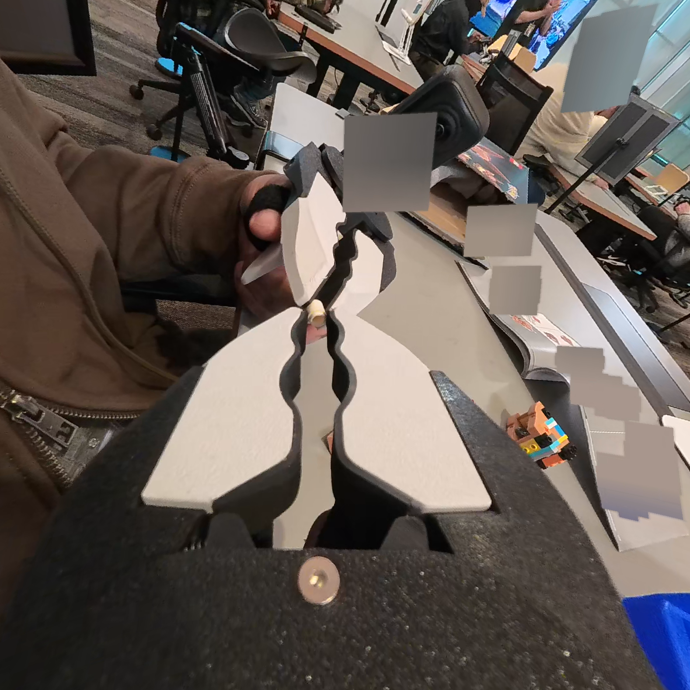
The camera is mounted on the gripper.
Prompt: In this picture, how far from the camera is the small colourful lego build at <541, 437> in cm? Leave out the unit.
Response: 30.8

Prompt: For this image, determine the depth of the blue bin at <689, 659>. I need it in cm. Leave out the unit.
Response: 21.8

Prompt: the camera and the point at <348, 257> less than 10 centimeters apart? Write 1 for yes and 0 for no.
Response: 0

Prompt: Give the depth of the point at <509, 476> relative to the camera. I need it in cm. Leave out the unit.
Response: 7.3

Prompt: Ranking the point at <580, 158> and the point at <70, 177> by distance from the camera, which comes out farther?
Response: point at <580, 158>

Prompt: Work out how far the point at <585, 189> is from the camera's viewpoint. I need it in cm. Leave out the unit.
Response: 226.1

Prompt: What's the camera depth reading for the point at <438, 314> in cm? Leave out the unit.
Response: 40.4

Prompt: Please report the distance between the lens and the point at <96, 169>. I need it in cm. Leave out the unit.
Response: 25.6

